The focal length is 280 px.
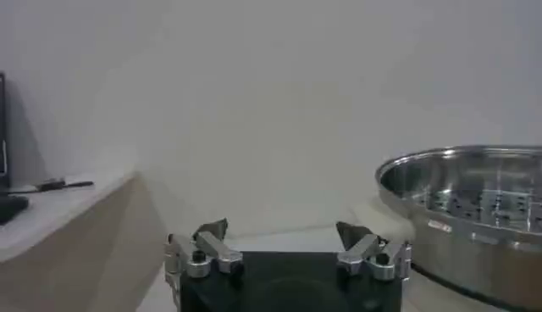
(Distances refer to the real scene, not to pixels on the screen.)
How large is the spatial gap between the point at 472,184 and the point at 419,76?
0.953ft

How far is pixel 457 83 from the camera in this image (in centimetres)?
63.1

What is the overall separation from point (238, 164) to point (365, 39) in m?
0.403

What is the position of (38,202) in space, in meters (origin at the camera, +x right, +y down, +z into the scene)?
(-0.408, 0.081, 0.490)

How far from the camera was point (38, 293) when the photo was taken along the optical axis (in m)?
0.770

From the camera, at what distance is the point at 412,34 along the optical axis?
0.606 meters

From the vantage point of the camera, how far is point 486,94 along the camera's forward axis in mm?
632

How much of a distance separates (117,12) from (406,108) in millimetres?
680

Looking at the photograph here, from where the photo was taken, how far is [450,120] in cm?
65.3

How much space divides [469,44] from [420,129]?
204mm

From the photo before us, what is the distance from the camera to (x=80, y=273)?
75.4 centimetres

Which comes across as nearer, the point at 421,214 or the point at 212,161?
the point at 421,214

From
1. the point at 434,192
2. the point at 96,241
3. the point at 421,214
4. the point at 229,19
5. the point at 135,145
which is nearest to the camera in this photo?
the point at 421,214

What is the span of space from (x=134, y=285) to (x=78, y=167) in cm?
35.3

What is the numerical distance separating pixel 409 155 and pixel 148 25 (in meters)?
0.585

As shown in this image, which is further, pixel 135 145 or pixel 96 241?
pixel 96 241

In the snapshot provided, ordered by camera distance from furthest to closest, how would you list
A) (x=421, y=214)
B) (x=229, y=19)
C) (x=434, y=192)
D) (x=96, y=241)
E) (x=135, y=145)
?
(x=96, y=241), (x=135, y=145), (x=229, y=19), (x=434, y=192), (x=421, y=214)

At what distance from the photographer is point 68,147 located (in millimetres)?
663

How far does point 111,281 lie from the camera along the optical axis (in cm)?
76.2

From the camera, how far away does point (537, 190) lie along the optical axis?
0.417 m

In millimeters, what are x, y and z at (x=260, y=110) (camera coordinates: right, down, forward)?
(-20, -106, 649)

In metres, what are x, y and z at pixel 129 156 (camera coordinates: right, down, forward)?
(-0.336, 0.000, 0.672)
